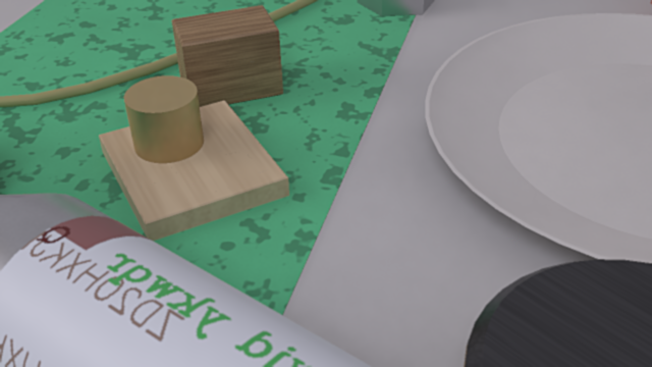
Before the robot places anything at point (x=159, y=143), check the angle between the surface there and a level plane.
About 90°.
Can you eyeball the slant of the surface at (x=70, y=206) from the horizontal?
About 32°.
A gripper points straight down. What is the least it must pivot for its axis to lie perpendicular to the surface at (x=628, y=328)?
About 0°.
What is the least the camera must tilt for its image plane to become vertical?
About 37°.
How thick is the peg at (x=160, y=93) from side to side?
About 1.1 in.
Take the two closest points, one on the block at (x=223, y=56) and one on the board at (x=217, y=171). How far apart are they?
About 0.3 in.
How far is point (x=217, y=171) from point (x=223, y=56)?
About 2.5 in.
